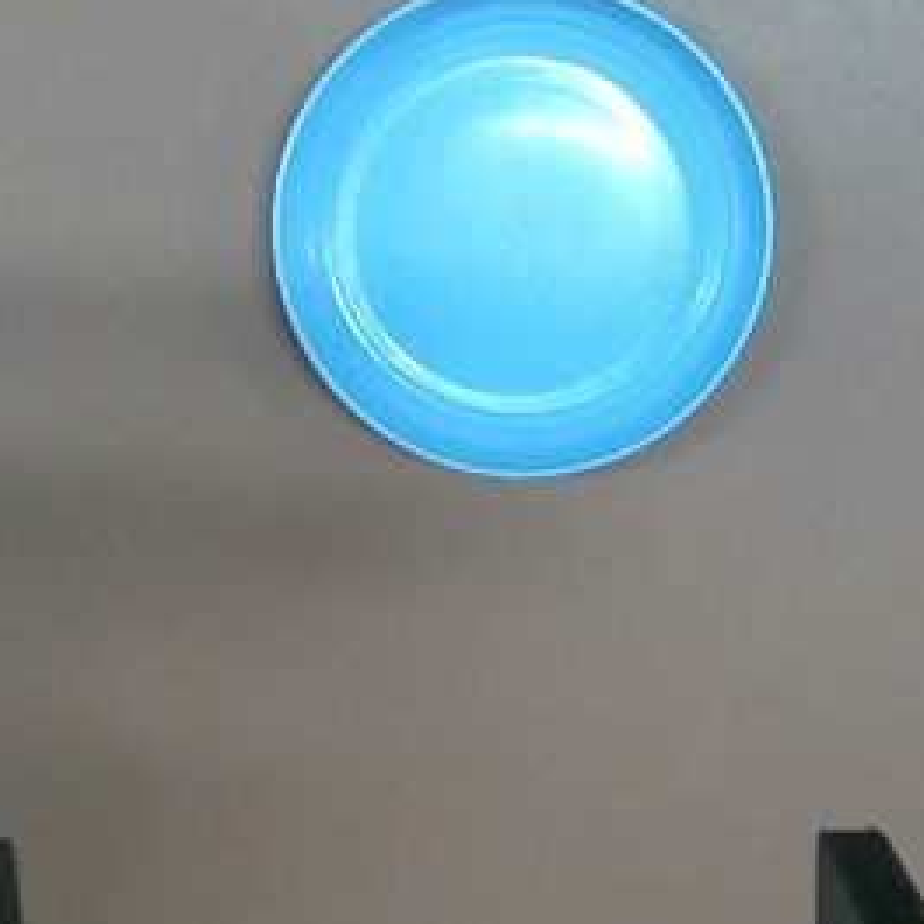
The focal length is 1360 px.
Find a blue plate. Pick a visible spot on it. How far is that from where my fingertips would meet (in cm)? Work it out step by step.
Where the fingertips would meet: pixel (419, 859), depth ≈ 16.4 cm
Blue plate: pixel (519, 187), depth ≈ 54.8 cm
Ahead = object depth - fingertip depth = 54.8 - 16.4 = 38.4 cm
Right of the fingertips ≈ 1.5 cm
Down from the fingertips ≈ -13.2 cm
Total distance = √(ahead² + right² + down²) = √(38.4² + 1.5² + (-13.2)²) = 40.6 cm
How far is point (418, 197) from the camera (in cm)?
54.8
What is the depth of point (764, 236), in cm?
53.7
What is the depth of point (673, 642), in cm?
58.3
